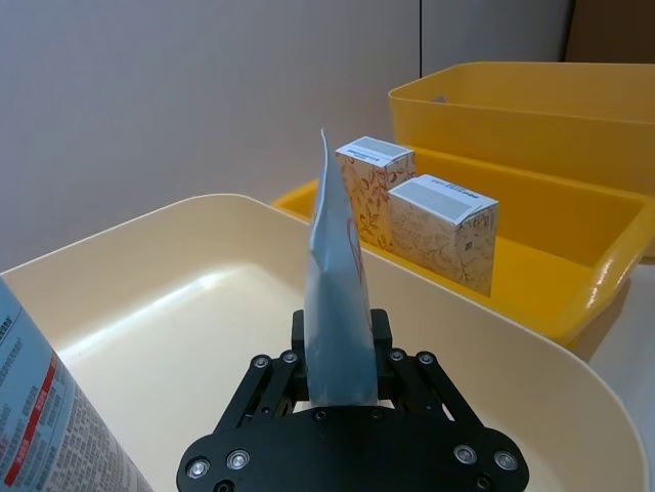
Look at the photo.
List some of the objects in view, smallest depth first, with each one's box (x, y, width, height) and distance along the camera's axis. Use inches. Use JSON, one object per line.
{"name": "white printed container", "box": [0, 280, 151, 212], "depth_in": 4.8}
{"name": "patterned cardboard box", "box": [389, 175, 109, 120], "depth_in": 9.2}
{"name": "yellow plastic bin", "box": [390, 63, 265, 134], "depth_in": 11.8}
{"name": "patterned cardboard box", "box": [337, 137, 80, 114], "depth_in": 12.5}
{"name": "yellow plastic bin", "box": [274, 149, 381, 198], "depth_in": 13.3}
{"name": "cream plastic bin", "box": [3, 196, 645, 296], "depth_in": 13.6}

